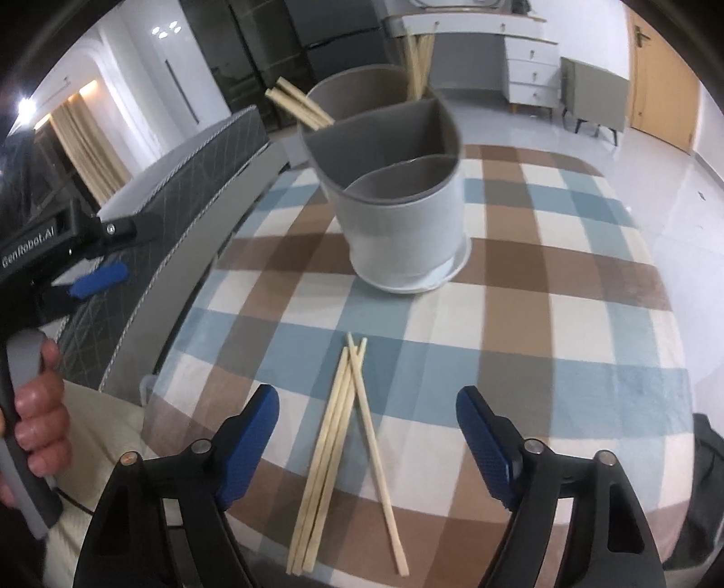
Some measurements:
Query: Where along the depth axis is the spot at 258,137, counting from the camera, in cm? Number only.
Result: 90.9
Query: Judge whether the checked tablecloth near 566,317 lies more than 40 centimetres away from the camera.
Result: nope
